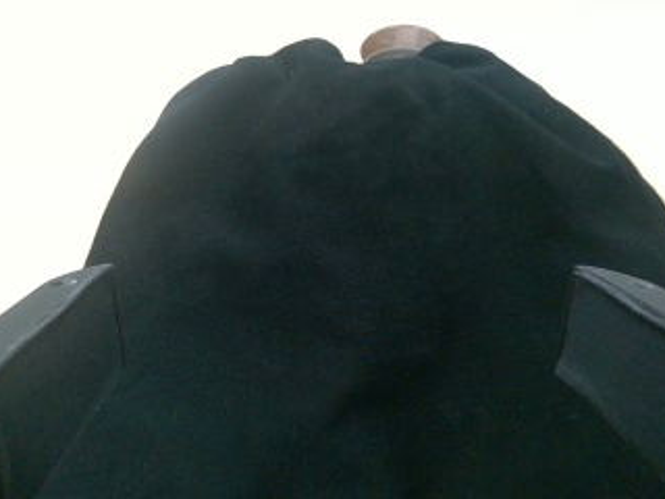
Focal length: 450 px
Depth estimate for the black cloth at (360, 271), please.
Along the camera's viewing axis, the black cloth at (360, 271) is 15.4 centimetres out.

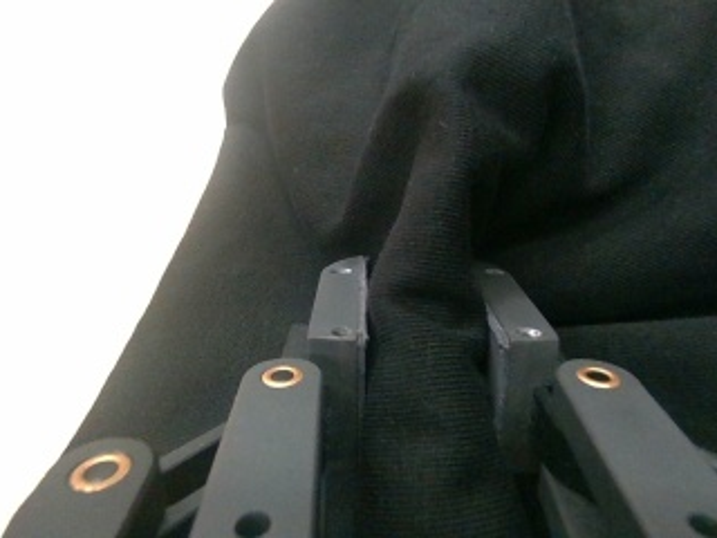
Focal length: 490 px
Depth estimate for the spot at pixel (3, 189), please.
Along the camera's viewing axis, the spot at pixel (3, 189) is 18.7 centimetres out.

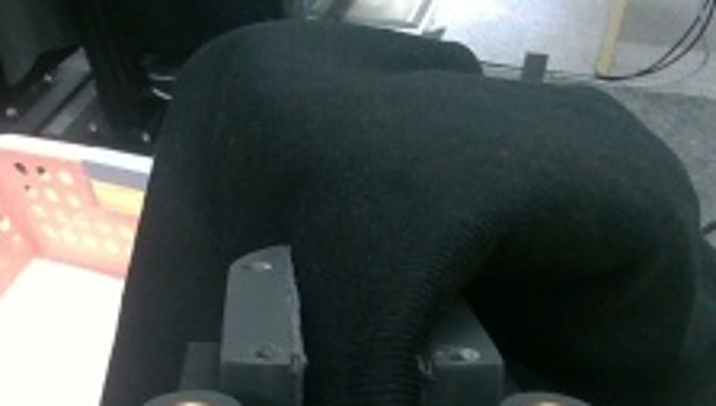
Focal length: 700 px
Depth estimate for the spot at pixel (318, 311), please.
Along the camera's viewing axis, the spot at pixel (318, 311) is 8.5 centimetres out.

